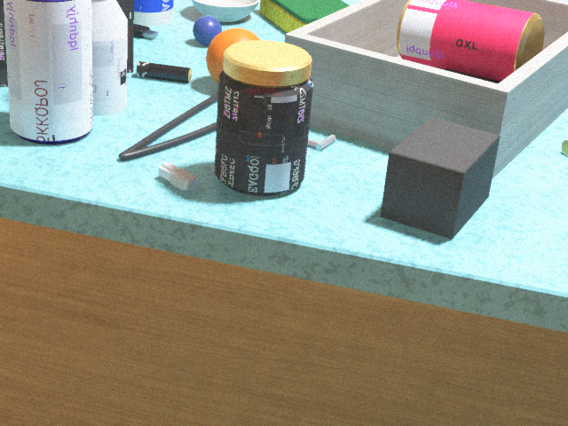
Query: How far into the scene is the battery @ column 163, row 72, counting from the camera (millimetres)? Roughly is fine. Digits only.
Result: 947
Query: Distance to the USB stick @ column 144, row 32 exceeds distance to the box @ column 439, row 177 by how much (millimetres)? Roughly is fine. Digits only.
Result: 348
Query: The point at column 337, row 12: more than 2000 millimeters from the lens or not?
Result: nope
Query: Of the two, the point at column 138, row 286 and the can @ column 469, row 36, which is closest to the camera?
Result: can @ column 469, row 36
